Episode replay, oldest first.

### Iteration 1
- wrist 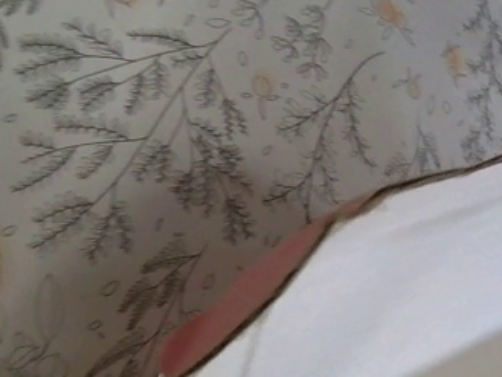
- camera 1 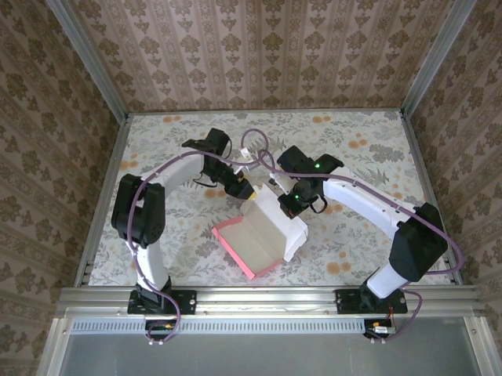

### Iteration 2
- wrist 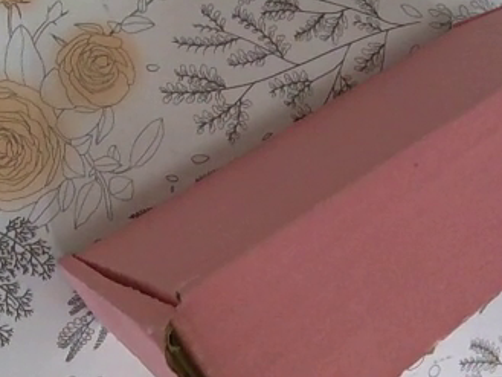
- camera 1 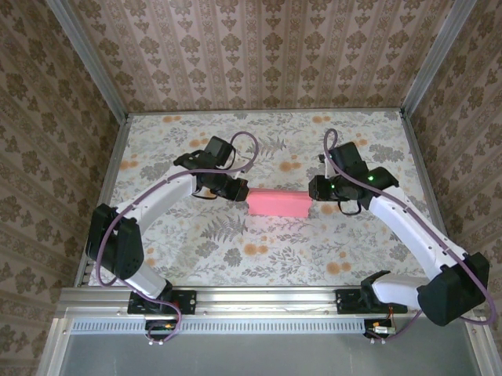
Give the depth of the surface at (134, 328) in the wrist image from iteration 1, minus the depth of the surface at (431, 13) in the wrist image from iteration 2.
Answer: -7.7cm
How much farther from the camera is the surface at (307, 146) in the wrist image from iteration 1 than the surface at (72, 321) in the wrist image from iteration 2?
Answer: 5.2cm
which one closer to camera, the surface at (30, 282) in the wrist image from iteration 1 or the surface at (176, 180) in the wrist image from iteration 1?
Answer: the surface at (30, 282) in the wrist image from iteration 1
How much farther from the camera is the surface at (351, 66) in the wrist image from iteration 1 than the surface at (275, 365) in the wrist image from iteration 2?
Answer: 19.7cm
